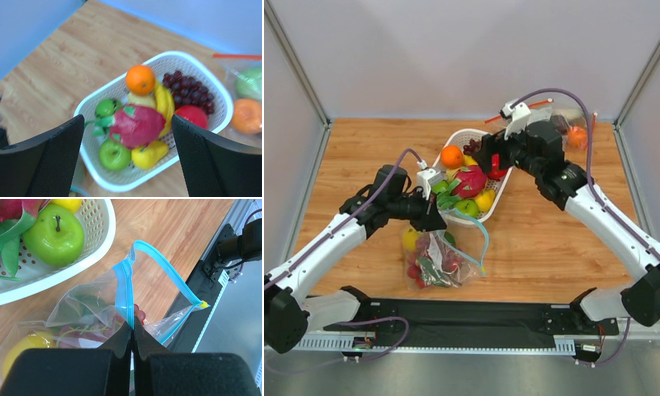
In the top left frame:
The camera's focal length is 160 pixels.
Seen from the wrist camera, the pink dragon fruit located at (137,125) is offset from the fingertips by 16 millimeters right.
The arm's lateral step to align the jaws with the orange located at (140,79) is 27 millimeters right.
